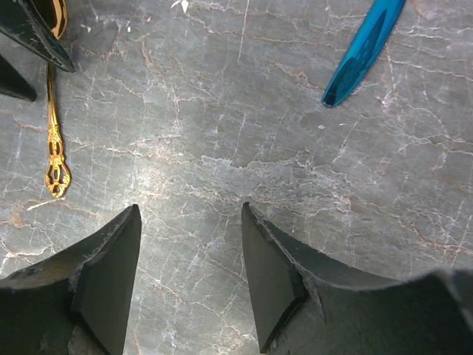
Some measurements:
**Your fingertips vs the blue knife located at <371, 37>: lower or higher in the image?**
In the image, the fingertips appear lower than the blue knife located at <371, 37>.

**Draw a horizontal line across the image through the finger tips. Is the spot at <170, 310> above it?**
No.

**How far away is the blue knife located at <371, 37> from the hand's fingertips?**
Close to 6.1 inches.

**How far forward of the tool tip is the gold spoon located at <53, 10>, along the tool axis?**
6.3 inches in the pointing direction.

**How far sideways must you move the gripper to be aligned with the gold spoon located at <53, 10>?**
My estimate is 4.0 inches to the left.

